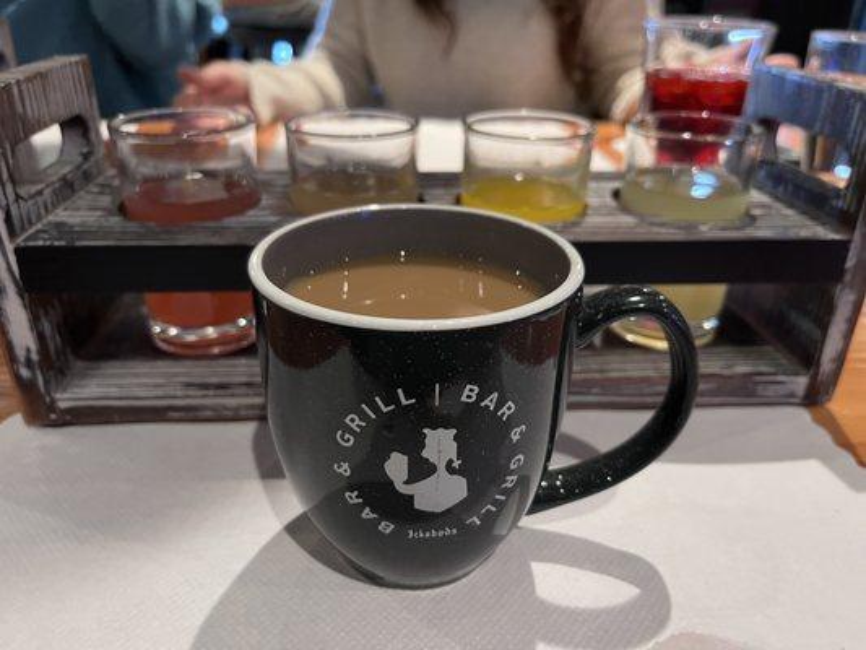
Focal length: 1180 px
[request] Looking at this photo, what's the depth of the glass of yellow juice near 688,197? A rough figure will do. Say it as you would aloud.
[reply] Nineteen inches
[request] What's the depth to the black ceramic mug? A rough figure will do. Say it as you would aloud.
[reply] Thirteen inches
[request] The weathered wood slat near 231,244 — depth? A rough figure will do. Say it as you would aloud.
[reply] Seventeen inches
[request] What depth does the camera see the white mug rim at? A rough figure will do. Say it as you would aloud.
[reply] Thirteen inches
[request] Length of the straight line joining the spot at pixel 382,447 and the weathered wood slat near 231,244? A rough figure will do. Say it as you would aloud.
[reply] Five inches
[request] is the camera less than 38 inches away from the clear drinking glass near 190,192
[reply] Yes
[request] Depth to the spot at pixel 382,447, please. A rough figure will do. Say it as you would aloud.
[reply] Thirteen inches
